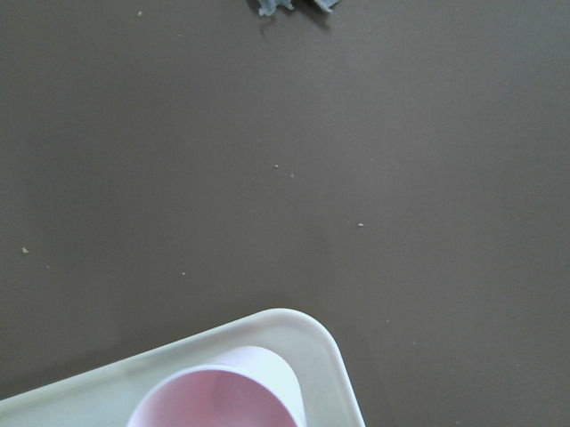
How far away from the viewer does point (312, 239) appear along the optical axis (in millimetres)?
246

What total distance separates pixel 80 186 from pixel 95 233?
0.107ft

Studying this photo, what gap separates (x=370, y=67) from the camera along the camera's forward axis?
25.2 cm

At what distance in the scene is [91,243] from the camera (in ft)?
0.855

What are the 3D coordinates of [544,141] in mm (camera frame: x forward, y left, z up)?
(237, -149, 41)

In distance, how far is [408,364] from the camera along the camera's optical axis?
0.768 ft

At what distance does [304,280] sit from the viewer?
0.245 meters

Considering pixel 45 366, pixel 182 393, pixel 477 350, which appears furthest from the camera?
pixel 45 366

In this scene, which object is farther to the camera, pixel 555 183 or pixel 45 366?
pixel 45 366

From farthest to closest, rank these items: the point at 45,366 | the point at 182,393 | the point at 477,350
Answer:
the point at 45,366 → the point at 477,350 → the point at 182,393

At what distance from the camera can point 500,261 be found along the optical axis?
0.234 metres

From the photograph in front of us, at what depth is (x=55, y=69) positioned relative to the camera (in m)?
0.275

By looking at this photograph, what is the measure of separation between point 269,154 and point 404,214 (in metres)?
0.089

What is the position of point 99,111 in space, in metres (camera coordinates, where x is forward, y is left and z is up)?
(0.269, 0.122, 0.066)

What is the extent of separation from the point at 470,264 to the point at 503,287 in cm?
2.2

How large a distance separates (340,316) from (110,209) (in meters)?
0.158

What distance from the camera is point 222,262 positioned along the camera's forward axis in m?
0.251

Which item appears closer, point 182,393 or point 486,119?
point 182,393

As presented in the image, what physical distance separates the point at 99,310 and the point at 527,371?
25.3cm

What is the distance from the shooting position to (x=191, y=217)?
0.256 metres

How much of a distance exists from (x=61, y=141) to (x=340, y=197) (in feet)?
0.608

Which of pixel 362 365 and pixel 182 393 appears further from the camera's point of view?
pixel 362 365

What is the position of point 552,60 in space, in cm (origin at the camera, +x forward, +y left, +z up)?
(24.1, -15.7, 9.0)
